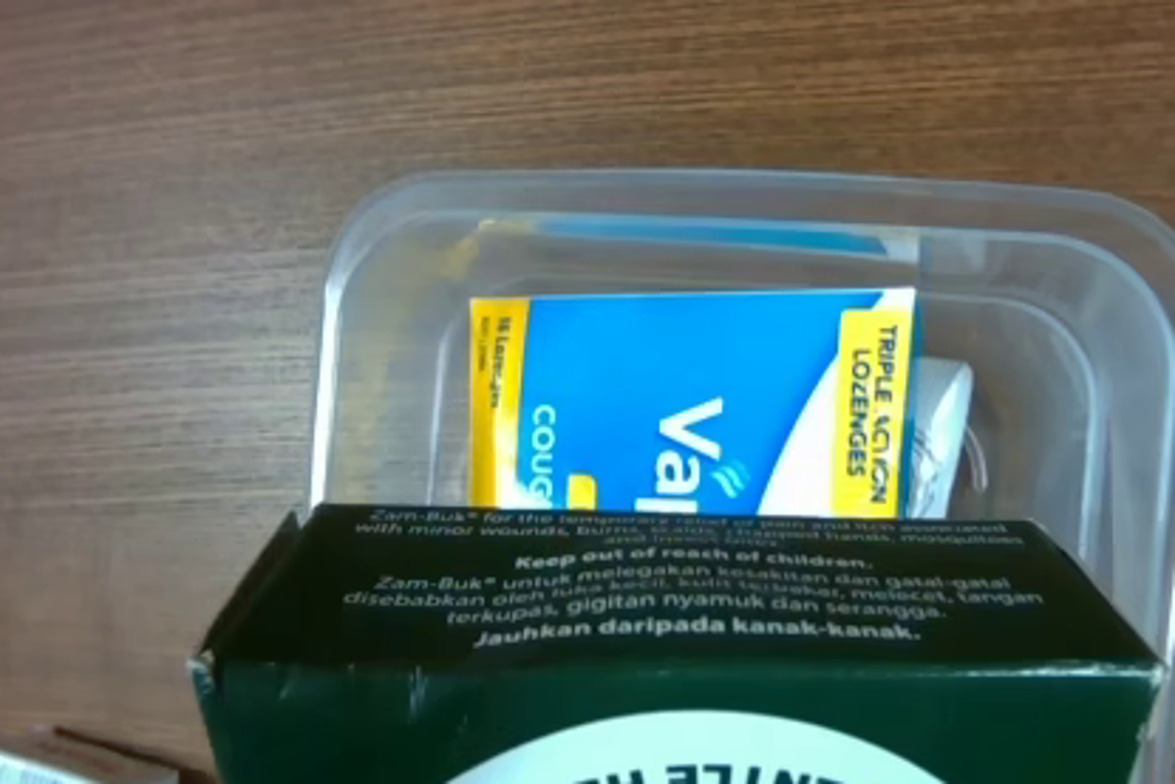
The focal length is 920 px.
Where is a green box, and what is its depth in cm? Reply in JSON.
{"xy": [669, 765], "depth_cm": 6.2}
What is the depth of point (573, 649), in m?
0.060
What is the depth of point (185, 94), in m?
0.265
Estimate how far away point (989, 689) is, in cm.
6.1
